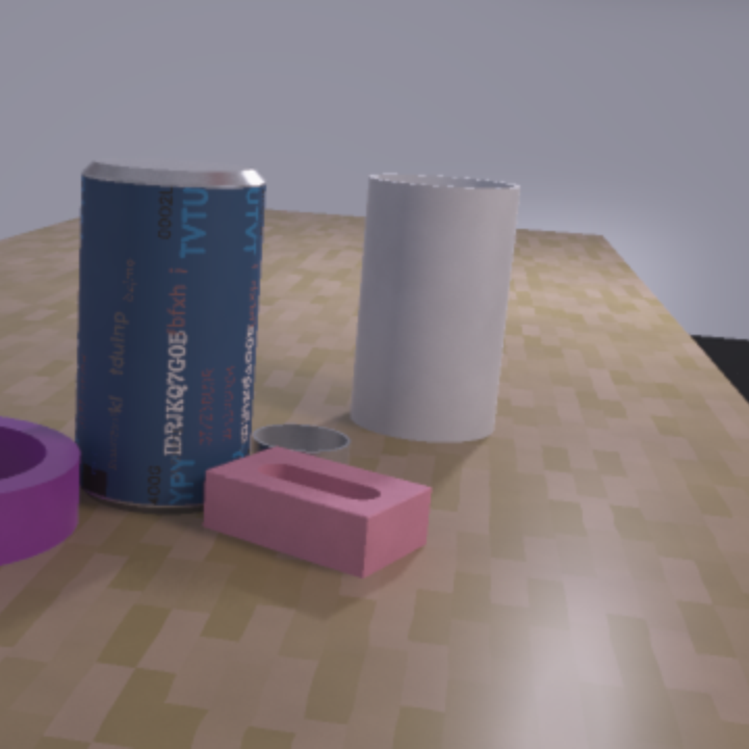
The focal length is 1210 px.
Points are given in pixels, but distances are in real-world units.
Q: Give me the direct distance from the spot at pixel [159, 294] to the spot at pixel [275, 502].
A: approximately 81 mm
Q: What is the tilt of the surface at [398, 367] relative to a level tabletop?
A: approximately 90°
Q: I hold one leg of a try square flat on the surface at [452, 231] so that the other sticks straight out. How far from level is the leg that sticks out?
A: approximately 0°
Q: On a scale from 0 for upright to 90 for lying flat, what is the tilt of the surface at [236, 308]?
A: approximately 0°
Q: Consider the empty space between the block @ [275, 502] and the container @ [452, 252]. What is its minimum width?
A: approximately 109 mm
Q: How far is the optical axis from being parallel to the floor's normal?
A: approximately 77°
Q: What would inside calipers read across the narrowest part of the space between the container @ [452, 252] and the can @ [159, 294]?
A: approximately 98 mm
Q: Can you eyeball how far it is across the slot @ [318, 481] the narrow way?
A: approximately 16 mm
